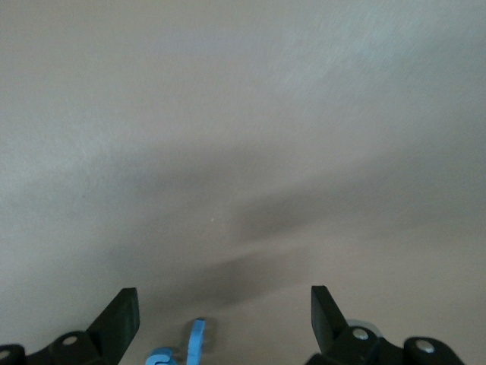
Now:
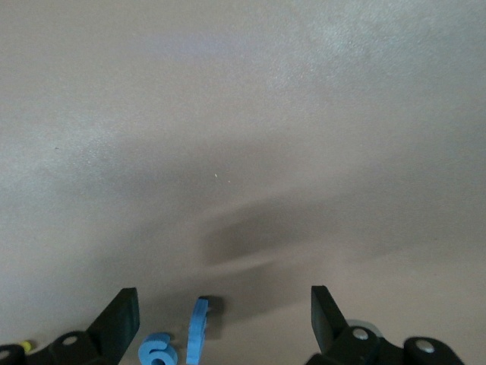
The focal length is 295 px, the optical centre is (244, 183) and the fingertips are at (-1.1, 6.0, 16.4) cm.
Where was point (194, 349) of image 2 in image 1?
[192, 362]
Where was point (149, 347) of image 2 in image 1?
[155, 359]
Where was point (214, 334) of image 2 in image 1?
[210, 349]
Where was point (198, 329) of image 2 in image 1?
[196, 346]
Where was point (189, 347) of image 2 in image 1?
[188, 361]
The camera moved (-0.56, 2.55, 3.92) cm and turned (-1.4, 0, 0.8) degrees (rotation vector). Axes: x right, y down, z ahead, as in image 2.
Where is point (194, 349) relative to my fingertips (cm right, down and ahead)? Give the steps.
Same point in image 1: (192, 362)
Lens distortion: small
Corrected for the turn = (192, 362) rotated by (1.4, 0, -0.8) degrees = (195, 353)
Disparity in y = 353 - 349 = 4 px, too small to triangulate
Depth by eye ~ 18.5 cm
Right of the camera = (x - centre x) * depth / focal length = (194 - 244) * 18.5 / 295 = -3.1 cm
Down from the camera = (y - centre y) * depth / focal length = (349 - 183) * 18.5 / 295 = 10.4 cm
From the fingertips = (right, down, depth) - fingertips = (-3.1, 10.4, 18.5) - (-1.1, 6.0, 16.4) = (-2.0, 4.4, 2.1) cm
Between the fingers? no
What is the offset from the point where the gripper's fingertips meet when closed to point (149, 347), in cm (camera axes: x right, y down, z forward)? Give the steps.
Same point in image 1: (155, 359)
Lens distortion: small, but there's too little parallax to triangulate reliably
Depth by eye ~ 20.5 cm
Right of the camera = (x - centre x) * depth / focal length = (149 - 244) * 20.5 / 295 = -6.6 cm
Down from the camera = (y - centre y) * depth / focal length = (347 - 183) * 20.5 / 295 = 11.4 cm
From the fingertips = (right, down, depth) - fingertips = (-6.6, 11.4, 20.5) - (-1.1, 6.0, 16.4) = (-5.5, 5.4, 4.1) cm
Between the fingers? no
